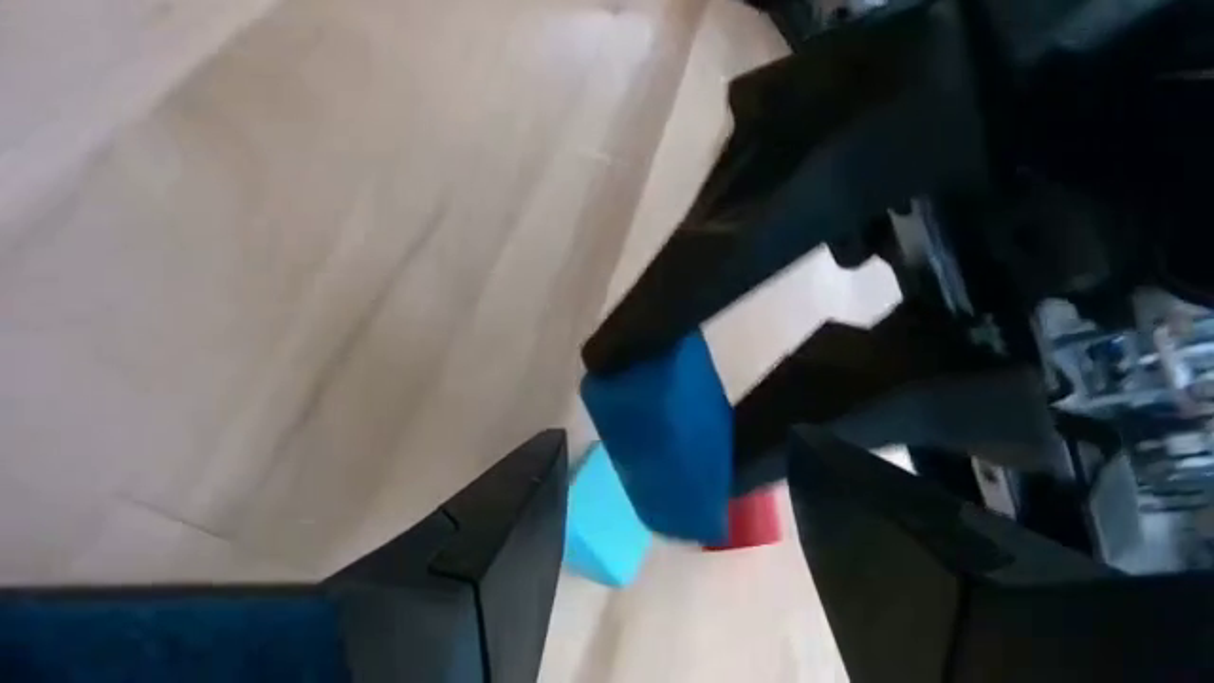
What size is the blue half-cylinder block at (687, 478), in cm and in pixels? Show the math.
Real size ≈ 3.7 cm
Endpoints: (642, 364), (714, 544)
Size in the image = √((714 - 642)² + (544 - 364)²) = 194 px
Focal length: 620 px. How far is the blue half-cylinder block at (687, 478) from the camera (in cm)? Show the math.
Distance from the camera = focal length · real size / size in the image = 620 · 3.7 / 194 = 11.8 cm
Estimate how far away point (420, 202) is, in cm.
19.3
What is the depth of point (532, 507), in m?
0.08
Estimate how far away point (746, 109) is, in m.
0.14
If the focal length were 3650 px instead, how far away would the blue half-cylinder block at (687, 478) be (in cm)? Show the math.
Distance from the camera = focal length · real size / size in the image = 3650 · 3.7 / 194 = 69.6 cm
